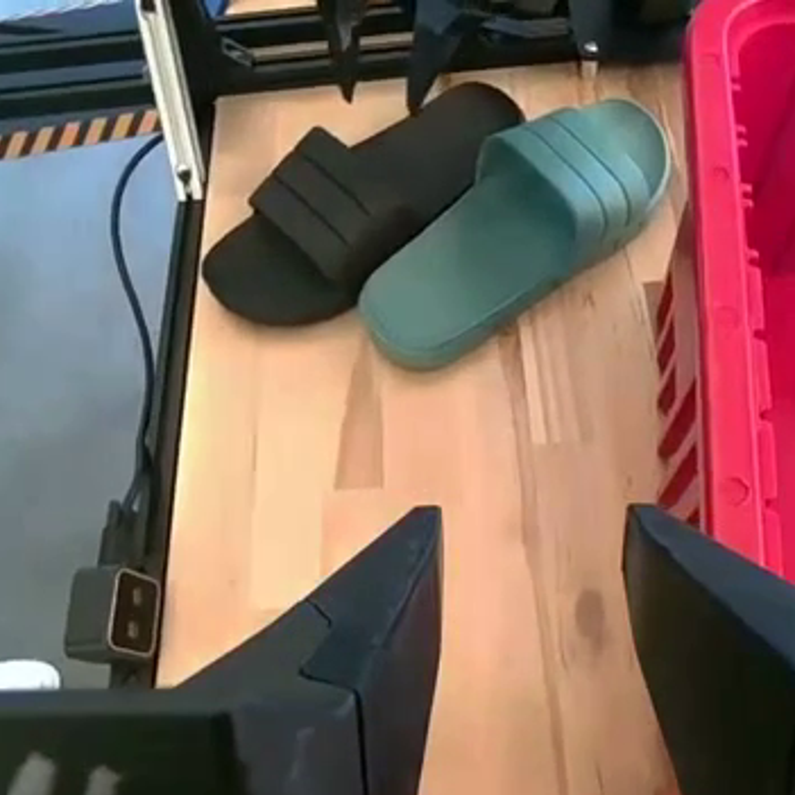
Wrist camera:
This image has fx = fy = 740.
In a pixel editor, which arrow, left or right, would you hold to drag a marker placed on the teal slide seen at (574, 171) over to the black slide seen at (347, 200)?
Left.

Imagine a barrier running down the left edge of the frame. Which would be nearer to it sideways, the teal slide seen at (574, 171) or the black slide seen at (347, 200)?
The black slide.

